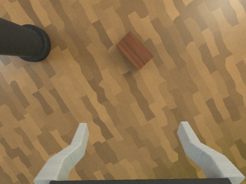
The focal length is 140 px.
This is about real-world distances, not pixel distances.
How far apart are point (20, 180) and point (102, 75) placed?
0.413m

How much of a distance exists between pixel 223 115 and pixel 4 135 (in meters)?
0.615

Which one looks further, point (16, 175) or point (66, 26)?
point (16, 175)

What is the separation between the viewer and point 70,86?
380 millimetres

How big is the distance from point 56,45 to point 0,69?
6.66 inches

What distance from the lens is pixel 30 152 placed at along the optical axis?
16.43 inches

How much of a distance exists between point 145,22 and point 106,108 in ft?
0.794

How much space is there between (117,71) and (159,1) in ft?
0.637

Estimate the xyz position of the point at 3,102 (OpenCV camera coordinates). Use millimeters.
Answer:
(-334, 31, 397)

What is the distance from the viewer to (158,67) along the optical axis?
1.186 ft

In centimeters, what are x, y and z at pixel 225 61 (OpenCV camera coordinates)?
(25.4, -7.7, 35.1)

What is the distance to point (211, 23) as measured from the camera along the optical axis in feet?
1.115

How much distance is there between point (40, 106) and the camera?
0.394m

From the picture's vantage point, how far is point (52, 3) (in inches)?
13.80

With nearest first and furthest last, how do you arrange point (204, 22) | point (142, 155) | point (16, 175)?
point (204, 22), point (142, 155), point (16, 175)

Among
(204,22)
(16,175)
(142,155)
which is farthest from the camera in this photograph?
(16,175)

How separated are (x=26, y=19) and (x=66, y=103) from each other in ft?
0.782

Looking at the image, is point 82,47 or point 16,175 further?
point 16,175

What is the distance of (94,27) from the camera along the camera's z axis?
354mm

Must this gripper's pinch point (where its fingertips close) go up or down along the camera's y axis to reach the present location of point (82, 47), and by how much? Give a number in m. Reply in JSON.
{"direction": "up", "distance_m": 0.151}

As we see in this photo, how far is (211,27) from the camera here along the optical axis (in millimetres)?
341

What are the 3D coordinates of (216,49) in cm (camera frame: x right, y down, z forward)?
(23.0, -10.5, 34.8)

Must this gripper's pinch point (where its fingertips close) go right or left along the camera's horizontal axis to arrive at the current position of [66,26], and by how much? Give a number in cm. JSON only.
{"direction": "left", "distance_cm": 15.2}

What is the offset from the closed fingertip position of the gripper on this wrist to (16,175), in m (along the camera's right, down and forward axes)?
(-0.335, 0.221, 0.295)

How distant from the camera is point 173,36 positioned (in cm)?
34.8

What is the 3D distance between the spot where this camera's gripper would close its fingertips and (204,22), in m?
0.342
